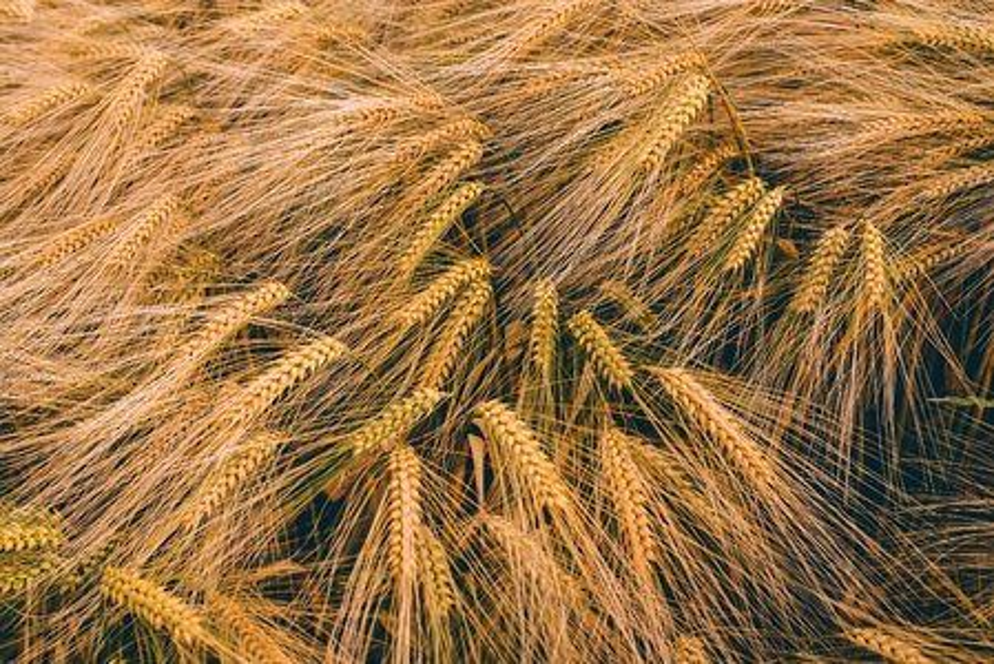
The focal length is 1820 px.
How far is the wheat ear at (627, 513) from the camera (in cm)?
96.9
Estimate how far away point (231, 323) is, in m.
1.014
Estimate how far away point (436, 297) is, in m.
1.058
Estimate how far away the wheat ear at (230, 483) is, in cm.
97.0
